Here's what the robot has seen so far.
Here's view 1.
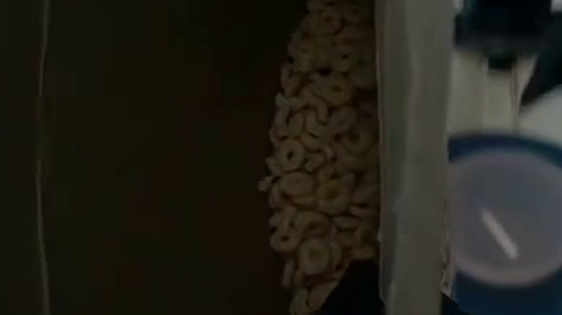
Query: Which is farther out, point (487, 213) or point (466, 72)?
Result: Point (466, 72).
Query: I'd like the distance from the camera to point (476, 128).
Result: Approximately 27.9 in.
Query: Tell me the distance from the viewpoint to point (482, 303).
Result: Approximately 20.6 in.
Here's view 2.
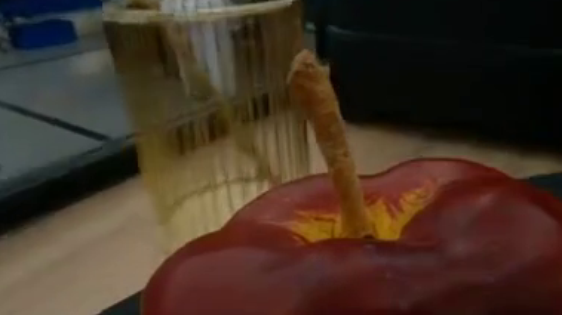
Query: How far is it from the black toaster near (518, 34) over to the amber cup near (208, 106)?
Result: Approximately 7.1 in.
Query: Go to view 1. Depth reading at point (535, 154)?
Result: Approximately 25.4 in.
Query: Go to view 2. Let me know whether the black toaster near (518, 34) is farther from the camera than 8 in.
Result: Yes.
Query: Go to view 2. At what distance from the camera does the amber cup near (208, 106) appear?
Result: Approximately 7.5 in.
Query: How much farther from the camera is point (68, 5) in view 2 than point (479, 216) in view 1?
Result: 147.6 in.
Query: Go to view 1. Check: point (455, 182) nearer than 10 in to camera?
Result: No.
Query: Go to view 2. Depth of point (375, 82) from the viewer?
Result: Approximately 12.7 in.
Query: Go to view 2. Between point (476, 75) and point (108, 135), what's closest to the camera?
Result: Point (476, 75).
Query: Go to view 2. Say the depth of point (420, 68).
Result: Approximately 11.8 in.
